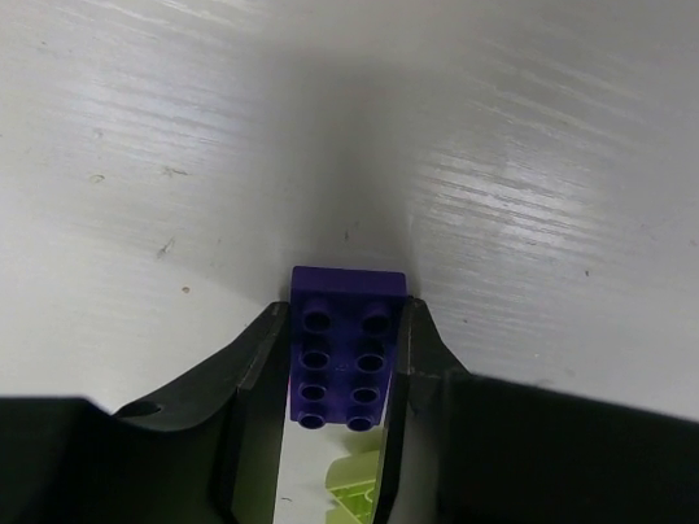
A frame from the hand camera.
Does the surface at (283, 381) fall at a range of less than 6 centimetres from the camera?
no

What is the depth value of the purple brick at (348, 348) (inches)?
5.7 inches

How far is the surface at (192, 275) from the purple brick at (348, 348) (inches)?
1.9 inches

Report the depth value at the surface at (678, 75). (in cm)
10.8 centimetres

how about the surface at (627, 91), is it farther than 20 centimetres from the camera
no

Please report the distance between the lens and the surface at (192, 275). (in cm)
14.4 centimetres

